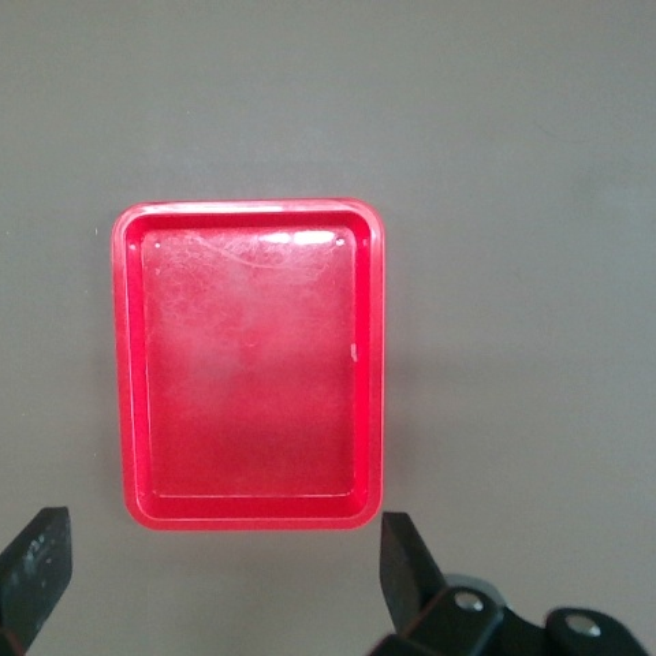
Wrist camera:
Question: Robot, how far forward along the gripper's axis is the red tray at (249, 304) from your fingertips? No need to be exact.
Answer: Approx. 0.39 m

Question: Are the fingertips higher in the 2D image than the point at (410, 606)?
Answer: Yes

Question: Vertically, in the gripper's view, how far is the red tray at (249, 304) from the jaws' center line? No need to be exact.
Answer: 0.04 m up

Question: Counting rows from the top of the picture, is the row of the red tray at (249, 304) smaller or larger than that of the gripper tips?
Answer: Smaller

